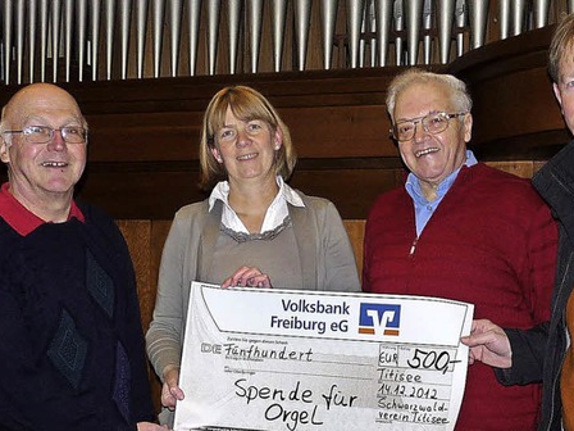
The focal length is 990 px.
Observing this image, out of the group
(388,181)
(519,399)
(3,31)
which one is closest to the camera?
(519,399)

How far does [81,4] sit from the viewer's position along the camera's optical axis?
5.55 meters

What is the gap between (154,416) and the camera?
361cm

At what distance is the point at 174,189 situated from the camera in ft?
17.5

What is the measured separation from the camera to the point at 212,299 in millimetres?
3302

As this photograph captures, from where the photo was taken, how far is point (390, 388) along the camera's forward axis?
3070 millimetres

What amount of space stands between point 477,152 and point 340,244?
119cm

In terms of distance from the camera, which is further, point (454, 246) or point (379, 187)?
point (379, 187)

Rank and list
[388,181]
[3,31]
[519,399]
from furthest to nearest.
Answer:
1. [3,31]
2. [388,181]
3. [519,399]

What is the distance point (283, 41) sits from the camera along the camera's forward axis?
5.35 metres

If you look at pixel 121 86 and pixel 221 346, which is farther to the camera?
pixel 121 86

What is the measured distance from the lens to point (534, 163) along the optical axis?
15.5 ft

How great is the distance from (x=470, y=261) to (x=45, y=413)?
55.2 inches

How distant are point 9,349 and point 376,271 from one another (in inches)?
47.3

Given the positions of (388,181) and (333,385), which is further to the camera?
(388,181)

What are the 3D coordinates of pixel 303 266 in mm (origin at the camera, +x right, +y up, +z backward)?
(56, -176, -3419)

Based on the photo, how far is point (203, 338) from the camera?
10.8ft

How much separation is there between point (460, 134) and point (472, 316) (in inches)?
26.5

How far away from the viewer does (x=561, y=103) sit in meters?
2.70

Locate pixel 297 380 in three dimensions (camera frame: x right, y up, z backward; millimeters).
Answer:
(35, -532, -3187)

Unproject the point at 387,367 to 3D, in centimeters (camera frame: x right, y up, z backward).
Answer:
(31, -48, -307)

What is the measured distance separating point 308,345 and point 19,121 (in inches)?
49.3

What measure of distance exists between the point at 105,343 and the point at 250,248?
59 cm
